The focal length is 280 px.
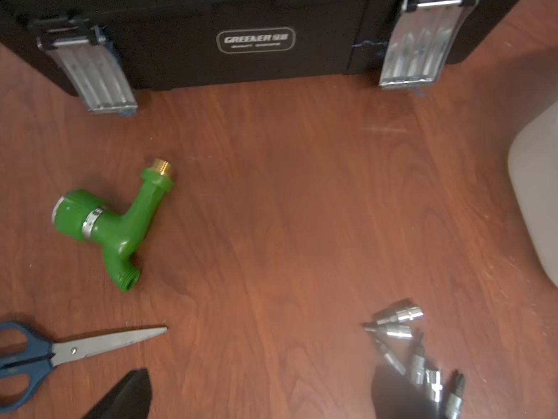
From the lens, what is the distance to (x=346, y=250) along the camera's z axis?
240 mm

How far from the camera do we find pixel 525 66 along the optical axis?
0.896 feet

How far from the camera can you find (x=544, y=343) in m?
0.221

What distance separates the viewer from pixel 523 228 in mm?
240

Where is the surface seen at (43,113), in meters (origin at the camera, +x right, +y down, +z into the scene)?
(-0.242, -0.092, 0.274)

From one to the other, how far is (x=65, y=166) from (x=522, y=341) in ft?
1.378

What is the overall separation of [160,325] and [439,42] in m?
0.301

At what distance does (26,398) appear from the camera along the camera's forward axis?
0.210 metres

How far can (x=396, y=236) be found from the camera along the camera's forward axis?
0.793 feet

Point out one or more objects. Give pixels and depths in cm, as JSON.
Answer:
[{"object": "green plastic tap", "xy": [114, 221], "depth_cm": 22.3}]

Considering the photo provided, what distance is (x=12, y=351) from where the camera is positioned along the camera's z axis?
0.740 feet

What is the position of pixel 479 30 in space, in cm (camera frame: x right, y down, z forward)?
(15.4, -12.9, 22.9)

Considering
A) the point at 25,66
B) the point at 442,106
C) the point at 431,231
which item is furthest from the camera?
the point at 25,66

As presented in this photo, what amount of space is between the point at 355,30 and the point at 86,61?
0.204 m

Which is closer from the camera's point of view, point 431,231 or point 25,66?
point 431,231

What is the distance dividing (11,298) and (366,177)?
335mm

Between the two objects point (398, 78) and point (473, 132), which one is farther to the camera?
point (473, 132)

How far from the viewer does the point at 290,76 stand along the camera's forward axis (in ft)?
0.887
